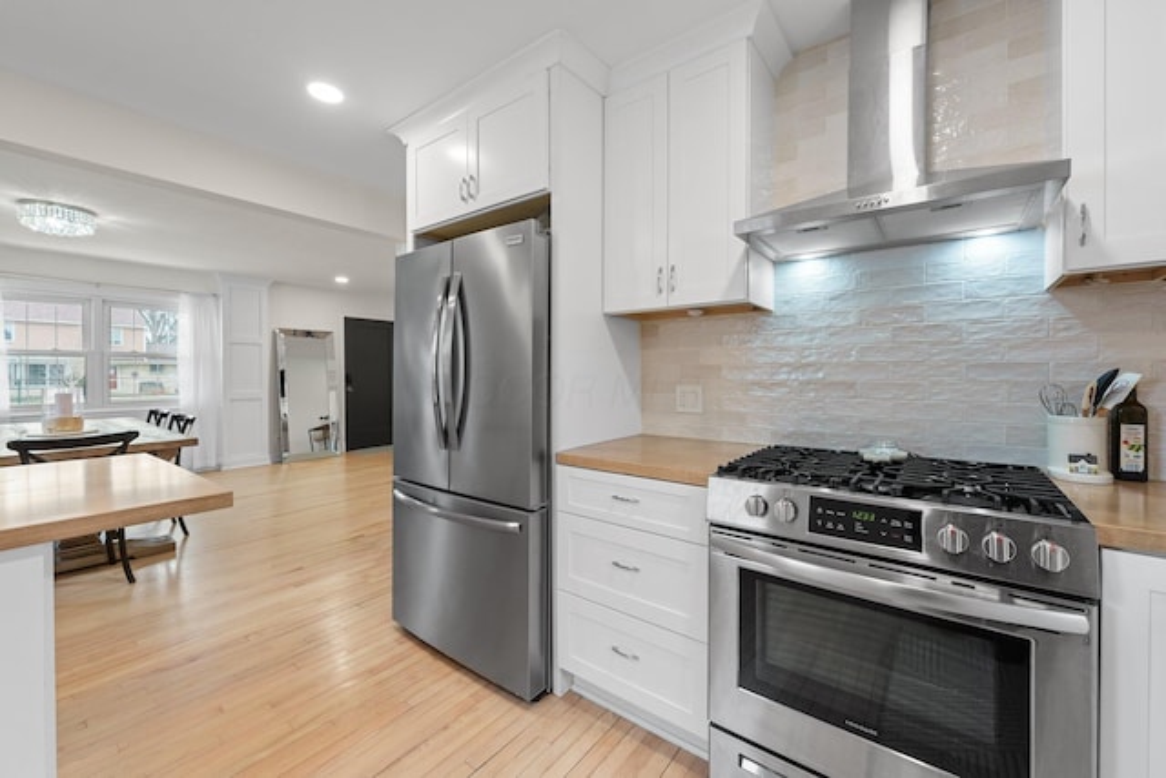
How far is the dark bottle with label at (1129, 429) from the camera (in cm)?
137.1
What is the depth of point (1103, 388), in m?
1.361
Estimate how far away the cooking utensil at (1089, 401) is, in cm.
137.9
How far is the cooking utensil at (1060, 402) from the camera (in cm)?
150.2
